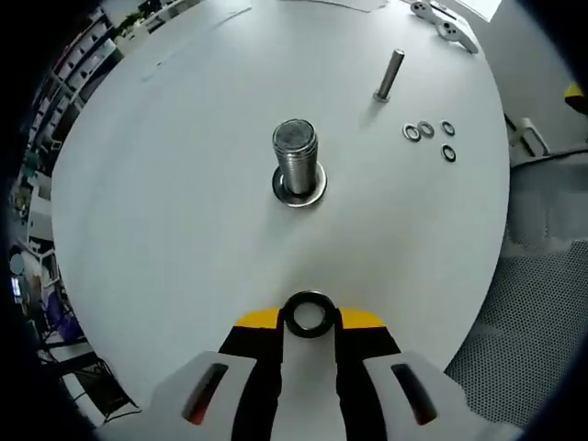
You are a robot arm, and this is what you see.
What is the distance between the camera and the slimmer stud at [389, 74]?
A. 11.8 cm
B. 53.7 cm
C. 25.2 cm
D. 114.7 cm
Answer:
A
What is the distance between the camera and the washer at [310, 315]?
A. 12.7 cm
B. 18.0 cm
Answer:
A
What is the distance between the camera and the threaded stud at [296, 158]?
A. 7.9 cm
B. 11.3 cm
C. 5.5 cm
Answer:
A
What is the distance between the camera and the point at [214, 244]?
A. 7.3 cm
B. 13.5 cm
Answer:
B
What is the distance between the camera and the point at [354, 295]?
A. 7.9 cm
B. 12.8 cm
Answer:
B
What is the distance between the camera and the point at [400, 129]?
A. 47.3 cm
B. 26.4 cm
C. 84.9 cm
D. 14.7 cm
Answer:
D
